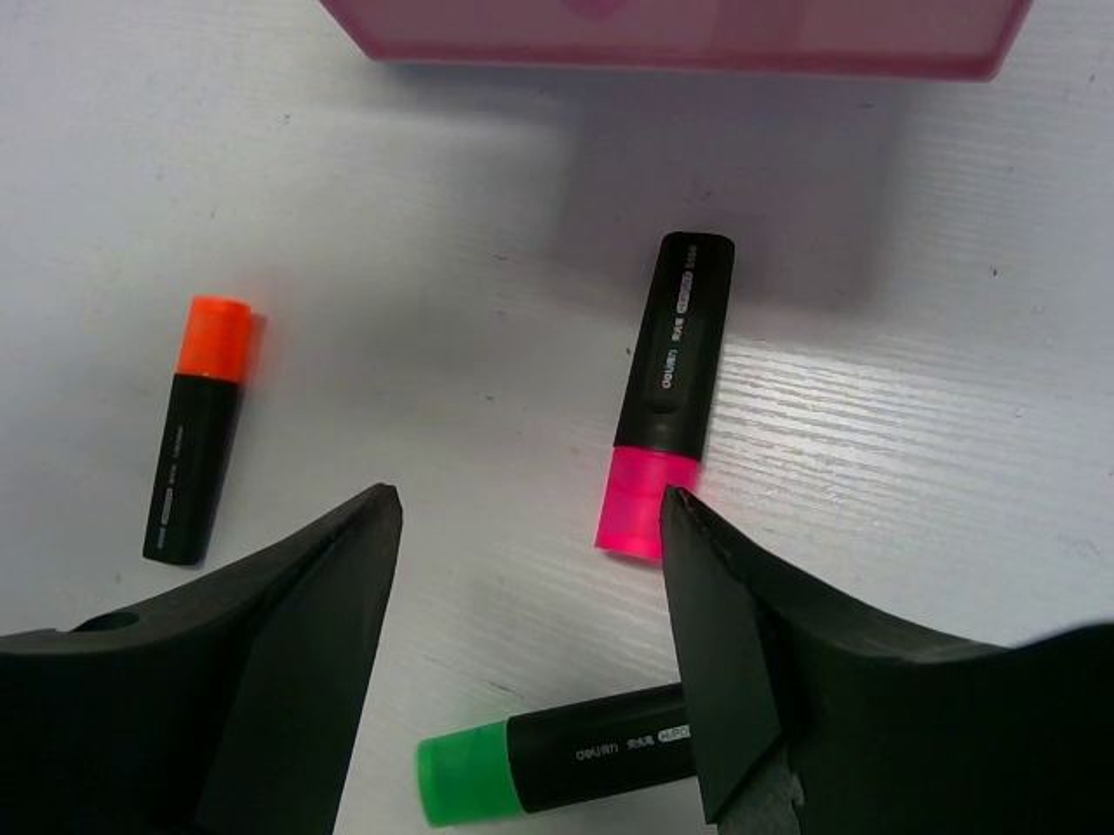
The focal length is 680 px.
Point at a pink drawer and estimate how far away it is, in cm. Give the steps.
Pixel: (697, 30)
Opposite edges: (354, 40), (1013, 40)
Size in the image = 1013 - 354 = 659 px
Actual size ≈ 15.8 cm
Distance = focal length * actual size / size in the image = 680 * 15.8 / 659 = 16.3 cm
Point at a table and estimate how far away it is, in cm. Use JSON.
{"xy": [436, 227], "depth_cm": 26.1}
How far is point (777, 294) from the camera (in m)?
0.217
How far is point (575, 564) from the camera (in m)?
0.221
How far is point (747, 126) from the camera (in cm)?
23.0
